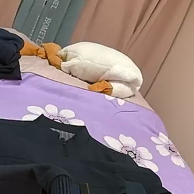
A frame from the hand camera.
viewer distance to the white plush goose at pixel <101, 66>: 103.2 cm
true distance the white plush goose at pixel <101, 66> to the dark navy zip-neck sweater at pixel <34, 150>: 65.4 cm
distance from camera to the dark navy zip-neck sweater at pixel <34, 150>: 46.6 cm
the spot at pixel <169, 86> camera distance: 166.6 cm
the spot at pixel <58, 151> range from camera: 52.6 cm
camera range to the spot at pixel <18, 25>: 136.9 cm
